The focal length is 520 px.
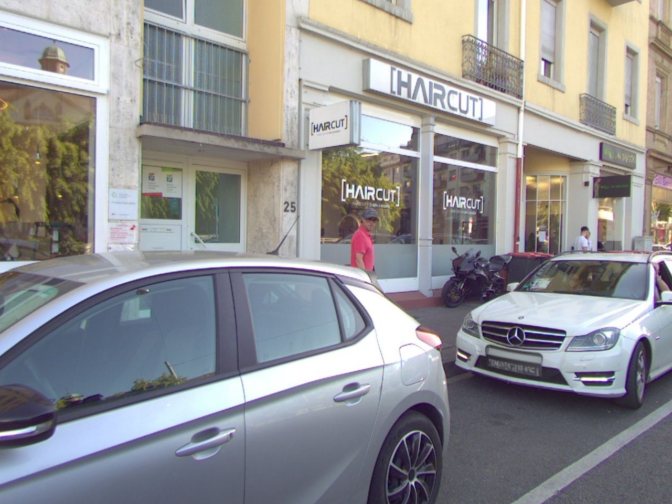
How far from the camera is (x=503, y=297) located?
6.09 meters

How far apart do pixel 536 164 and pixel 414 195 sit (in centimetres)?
702

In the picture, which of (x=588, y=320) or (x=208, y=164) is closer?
(x=588, y=320)

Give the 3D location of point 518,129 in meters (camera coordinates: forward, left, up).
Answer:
(12.34, -4.22, 2.75)

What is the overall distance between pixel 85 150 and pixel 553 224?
1516 centimetres

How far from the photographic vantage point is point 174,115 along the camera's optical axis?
7345 mm

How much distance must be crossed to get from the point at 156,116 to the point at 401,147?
182 inches

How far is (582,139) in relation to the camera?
14879 mm

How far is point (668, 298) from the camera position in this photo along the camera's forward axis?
5663mm

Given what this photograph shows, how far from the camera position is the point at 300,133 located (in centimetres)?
792

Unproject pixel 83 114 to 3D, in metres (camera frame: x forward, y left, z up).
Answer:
(6.72, 3.37, 1.77)

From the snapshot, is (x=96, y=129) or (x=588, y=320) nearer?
(x=588, y=320)

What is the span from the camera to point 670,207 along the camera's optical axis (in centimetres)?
2248

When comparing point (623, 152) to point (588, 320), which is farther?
point (623, 152)

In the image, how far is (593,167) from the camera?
609 inches

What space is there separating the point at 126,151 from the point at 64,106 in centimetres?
219

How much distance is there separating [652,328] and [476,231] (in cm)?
886

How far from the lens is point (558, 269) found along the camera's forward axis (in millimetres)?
7321

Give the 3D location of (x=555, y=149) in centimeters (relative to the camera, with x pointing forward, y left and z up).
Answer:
(1555, -638, 288)

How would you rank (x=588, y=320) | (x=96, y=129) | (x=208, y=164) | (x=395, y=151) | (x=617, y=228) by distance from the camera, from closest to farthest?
(x=588, y=320), (x=96, y=129), (x=208, y=164), (x=395, y=151), (x=617, y=228)

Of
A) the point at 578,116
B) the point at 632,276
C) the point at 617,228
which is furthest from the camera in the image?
the point at 617,228

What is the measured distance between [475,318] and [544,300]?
2.40ft

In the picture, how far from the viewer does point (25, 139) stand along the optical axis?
9014mm
